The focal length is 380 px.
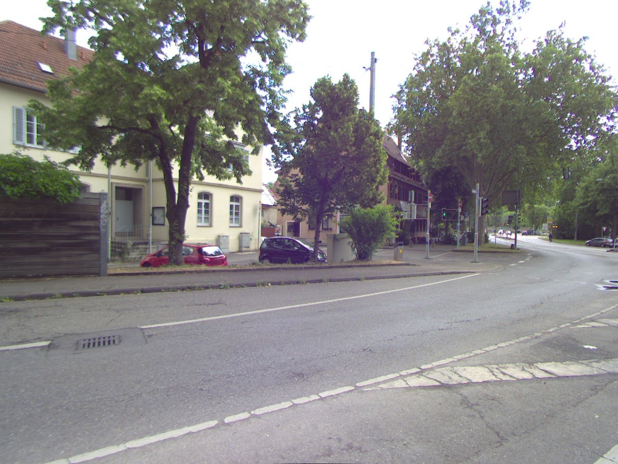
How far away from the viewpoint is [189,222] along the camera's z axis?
2444 centimetres

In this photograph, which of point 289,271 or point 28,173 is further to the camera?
point 289,271

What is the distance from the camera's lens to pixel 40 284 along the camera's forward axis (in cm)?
836

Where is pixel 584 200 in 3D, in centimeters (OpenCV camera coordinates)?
(4921, -534, 6644)

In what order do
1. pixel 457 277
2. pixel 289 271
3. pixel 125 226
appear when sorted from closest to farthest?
pixel 289 271, pixel 457 277, pixel 125 226

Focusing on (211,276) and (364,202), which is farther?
(364,202)

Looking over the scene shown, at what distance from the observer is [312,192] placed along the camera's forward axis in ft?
48.6

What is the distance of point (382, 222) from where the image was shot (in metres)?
15.6

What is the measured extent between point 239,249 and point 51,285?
736 inches

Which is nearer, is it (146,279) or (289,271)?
(146,279)

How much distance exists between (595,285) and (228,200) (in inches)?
857

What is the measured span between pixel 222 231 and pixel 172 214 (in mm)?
13784

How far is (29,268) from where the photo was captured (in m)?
9.22

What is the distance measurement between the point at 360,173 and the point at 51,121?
9653mm

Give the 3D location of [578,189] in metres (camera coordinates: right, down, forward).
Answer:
(51.24, -7.82, 70.94)

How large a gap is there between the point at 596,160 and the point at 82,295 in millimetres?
83278

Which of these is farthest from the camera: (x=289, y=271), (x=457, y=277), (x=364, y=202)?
(x=364, y=202)

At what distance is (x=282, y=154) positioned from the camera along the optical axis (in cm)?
1595

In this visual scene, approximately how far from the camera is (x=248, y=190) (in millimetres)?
28407

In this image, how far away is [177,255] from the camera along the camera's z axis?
12.6 meters

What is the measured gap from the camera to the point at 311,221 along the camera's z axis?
15.4 metres

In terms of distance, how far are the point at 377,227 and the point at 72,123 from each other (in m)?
11.2

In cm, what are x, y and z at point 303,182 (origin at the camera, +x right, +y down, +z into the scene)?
(-21, -189, 1513)
